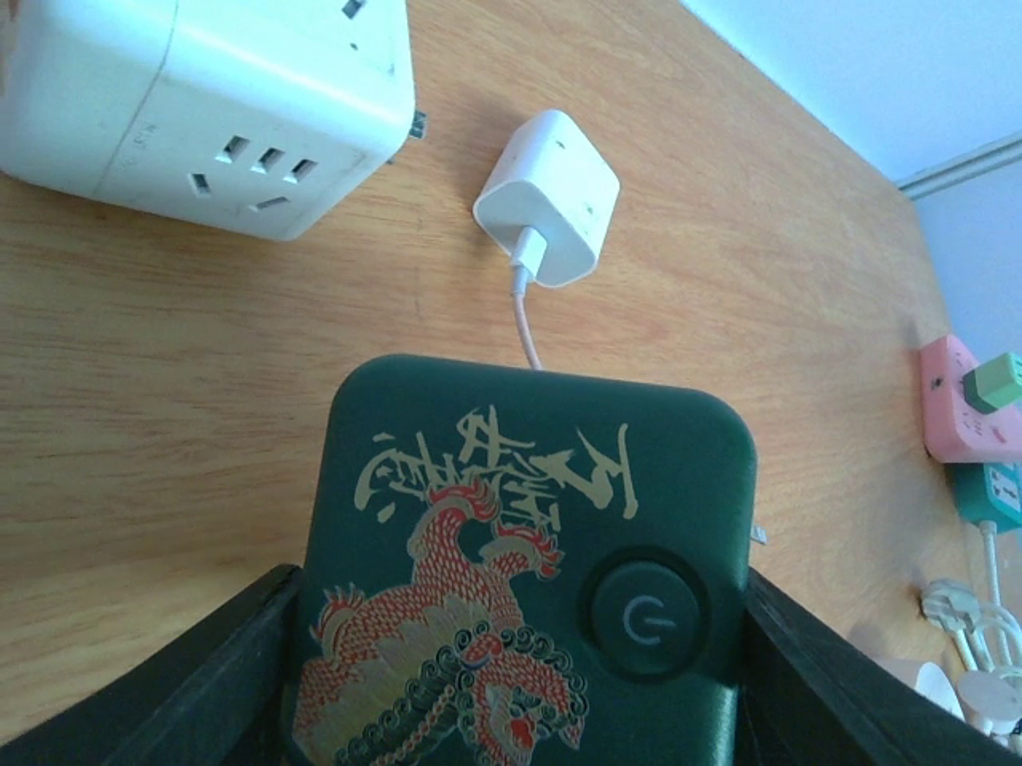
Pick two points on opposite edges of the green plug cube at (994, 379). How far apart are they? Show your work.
True span ≈ 4.2 cm
Edge pixels: (986, 363), (1007, 405)
Span in the image = √((1007 − 986)² + (405 − 363)²) = 47 px
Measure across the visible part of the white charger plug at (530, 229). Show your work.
True span ≈ 4.4 cm
Edge pixels: (476, 200), (595, 265)
Span in the image = √((595 − 476)² + (265 − 200)²) = 136 px
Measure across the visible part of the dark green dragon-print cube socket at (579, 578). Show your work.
True span ≈ 5.7 cm
Edge pixels: (307, 557), (744, 592)
Span in the image = √((744 − 307)² + (592 − 557)²) = 438 px
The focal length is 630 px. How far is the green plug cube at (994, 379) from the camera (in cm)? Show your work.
Depth = focal length × true span / span in the image = 630 × 4.2 / 47 = 56.3 cm
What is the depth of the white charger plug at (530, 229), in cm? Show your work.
Depth = focal length × true span / span in the image = 630 × 4.4 / 136 = 20.4 cm
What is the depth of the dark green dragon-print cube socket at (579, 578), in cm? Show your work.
Depth = focal length × true span / span in the image = 630 × 5.7 / 438 = 8.2 cm
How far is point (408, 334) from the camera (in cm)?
17.3
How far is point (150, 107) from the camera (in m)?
0.097
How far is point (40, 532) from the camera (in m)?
0.106
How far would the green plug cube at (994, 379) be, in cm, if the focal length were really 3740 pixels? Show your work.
Depth = focal length × true span / span in the image = 3740 × 4.2 / 47 = 334.2 cm
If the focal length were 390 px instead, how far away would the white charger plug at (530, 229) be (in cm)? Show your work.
Depth = focal length × true span / span in the image = 390 × 4.4 / 136 = 12.6 cm
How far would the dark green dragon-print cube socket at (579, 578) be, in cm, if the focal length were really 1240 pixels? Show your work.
Depth = focal length × true span / span in the image = 1240 × 5.7 / 438 = 16.1 cm
